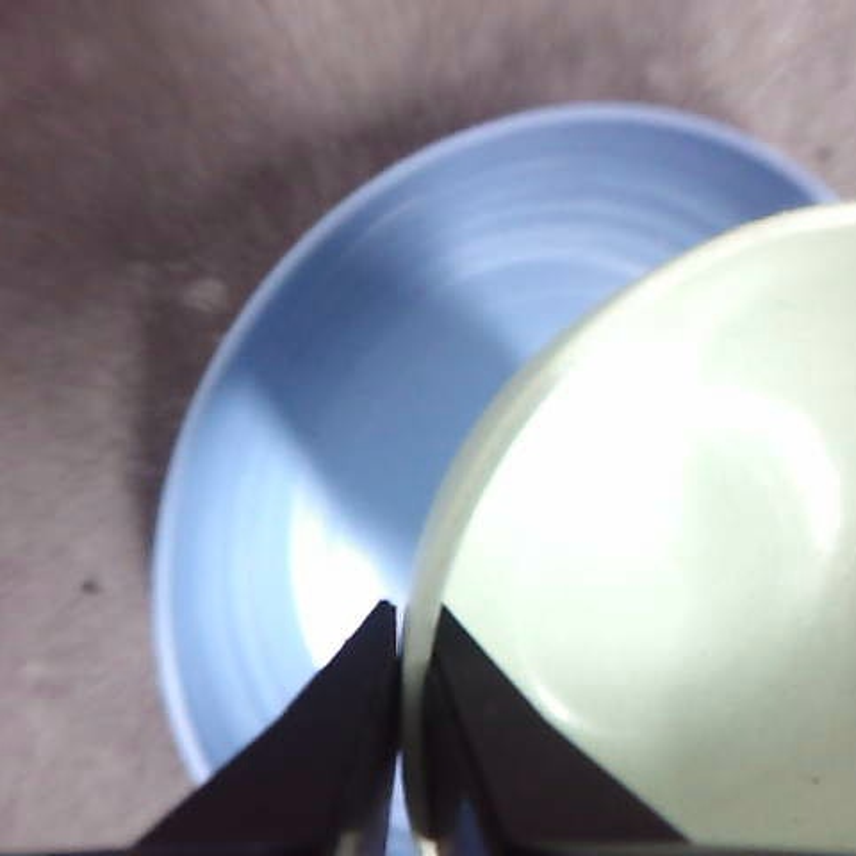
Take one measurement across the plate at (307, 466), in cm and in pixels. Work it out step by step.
Physical size ≈ 15.1 cm
Edge pixels: (152, 608), (674, 117)
Size in the image = √((674 - 152)² + (608 - 117)²) = 717 px
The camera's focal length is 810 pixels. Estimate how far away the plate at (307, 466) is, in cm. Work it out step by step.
Depth = focal length · physical size / size in the image = 810 · 15.1 / 717 = 17.1 cm
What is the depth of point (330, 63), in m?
0.180
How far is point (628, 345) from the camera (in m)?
0.144
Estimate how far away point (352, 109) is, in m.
0.182
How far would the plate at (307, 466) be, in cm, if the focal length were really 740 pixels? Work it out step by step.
Depth = focal length · physical size / size in the image = 740 · 15.1 / 717 = 15.6 cm
